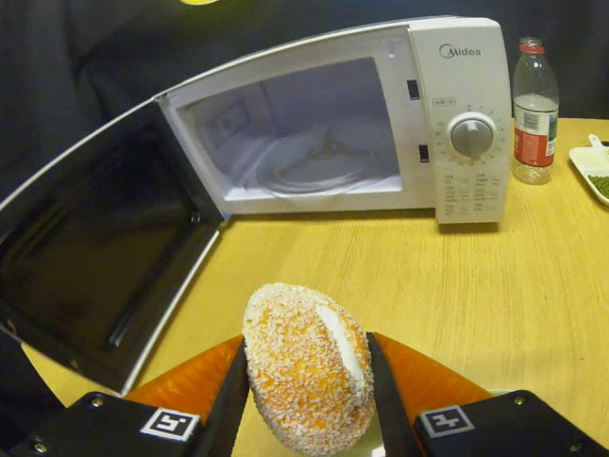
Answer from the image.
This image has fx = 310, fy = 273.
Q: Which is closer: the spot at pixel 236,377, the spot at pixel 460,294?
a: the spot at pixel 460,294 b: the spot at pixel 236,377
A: b
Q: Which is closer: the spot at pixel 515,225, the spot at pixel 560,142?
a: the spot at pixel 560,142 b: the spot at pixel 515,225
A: b
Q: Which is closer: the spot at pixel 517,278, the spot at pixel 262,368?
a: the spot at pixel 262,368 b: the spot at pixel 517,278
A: a
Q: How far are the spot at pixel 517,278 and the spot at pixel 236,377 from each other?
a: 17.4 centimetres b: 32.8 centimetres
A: b
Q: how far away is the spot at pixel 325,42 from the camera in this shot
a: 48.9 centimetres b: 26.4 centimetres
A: b
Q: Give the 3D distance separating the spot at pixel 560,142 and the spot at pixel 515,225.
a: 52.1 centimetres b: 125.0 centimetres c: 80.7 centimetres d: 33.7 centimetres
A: d
